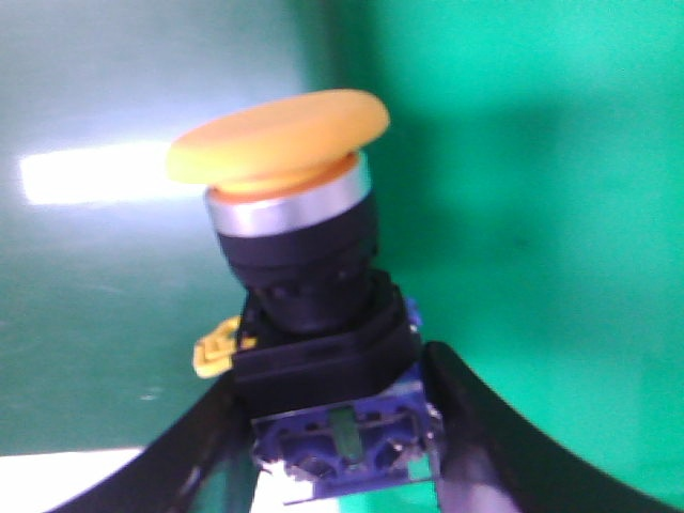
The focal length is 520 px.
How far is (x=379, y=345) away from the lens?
0.09 metres

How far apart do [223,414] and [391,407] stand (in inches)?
1.21

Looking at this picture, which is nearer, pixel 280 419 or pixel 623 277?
pixel 280 419

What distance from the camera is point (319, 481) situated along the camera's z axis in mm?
100

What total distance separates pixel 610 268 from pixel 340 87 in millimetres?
122

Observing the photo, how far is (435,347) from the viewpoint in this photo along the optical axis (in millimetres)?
111

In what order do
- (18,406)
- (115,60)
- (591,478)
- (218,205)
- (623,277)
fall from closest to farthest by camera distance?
(591,478)
(218,205)
(115,60)
(18,406)
(623,277)

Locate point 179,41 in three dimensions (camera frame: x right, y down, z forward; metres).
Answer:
(-0.043, -0.055, 0.143)

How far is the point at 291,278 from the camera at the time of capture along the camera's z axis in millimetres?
89

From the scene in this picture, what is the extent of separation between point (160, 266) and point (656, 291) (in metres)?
0.18

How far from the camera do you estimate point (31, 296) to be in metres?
0.16

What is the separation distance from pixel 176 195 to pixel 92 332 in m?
0.05

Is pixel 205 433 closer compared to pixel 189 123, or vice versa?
pixel 205 433

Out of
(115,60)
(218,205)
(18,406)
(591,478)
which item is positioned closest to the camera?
(591,478)

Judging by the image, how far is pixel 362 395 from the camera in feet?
0.31

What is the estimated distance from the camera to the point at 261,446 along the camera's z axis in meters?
0.10

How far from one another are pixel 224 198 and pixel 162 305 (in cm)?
8.7

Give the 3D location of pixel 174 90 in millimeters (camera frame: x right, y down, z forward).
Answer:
(-45, -42, 146)

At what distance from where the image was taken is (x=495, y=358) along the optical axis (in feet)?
0.68

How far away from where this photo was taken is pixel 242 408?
90 mm

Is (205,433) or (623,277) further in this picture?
(623,277)

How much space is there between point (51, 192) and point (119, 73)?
41mm

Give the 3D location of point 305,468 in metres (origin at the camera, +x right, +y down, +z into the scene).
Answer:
(-0.006, 0.042, 0.098)
